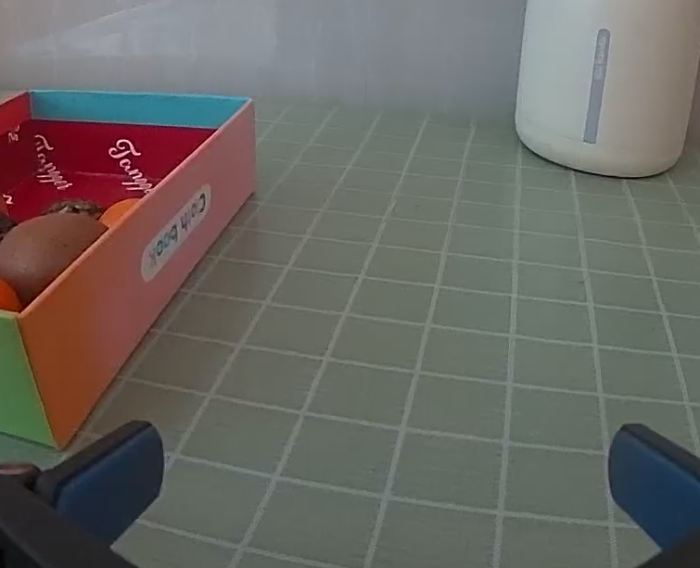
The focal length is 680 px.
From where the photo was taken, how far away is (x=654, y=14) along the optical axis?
1.273 ft

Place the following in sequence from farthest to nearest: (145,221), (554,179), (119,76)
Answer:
(119,76)
(554,179)
(145,221)

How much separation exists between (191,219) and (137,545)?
0.552ft

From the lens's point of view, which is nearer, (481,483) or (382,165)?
(481,483)

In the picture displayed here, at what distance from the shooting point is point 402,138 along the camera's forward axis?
0.505 metres

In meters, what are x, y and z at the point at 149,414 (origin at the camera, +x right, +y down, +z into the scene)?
(-0.075, 0.049, 0.247)

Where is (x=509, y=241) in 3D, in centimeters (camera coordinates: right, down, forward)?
(8.6, -2.3, 36.7)

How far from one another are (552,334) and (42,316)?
207 millimetres

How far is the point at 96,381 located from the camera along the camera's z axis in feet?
0.812

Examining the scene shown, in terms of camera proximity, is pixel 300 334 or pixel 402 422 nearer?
pixel 402 422

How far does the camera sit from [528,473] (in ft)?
0.735

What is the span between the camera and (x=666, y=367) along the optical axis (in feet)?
0.892

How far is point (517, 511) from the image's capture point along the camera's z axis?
0.210 meters

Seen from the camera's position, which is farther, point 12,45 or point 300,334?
point 12,45

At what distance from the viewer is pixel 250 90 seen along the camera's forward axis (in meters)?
0.621

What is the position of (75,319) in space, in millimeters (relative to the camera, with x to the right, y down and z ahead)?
(-95, 13, 227)

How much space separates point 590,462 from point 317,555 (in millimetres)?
101

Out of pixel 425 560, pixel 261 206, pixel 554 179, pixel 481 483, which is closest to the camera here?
pixel 425 560

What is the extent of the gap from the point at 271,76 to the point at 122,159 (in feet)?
0.743

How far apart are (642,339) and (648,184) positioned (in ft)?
0.630

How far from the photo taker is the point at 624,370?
10.71 inches

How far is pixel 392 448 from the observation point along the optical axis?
23.5 centimetres

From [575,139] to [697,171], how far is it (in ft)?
0.357
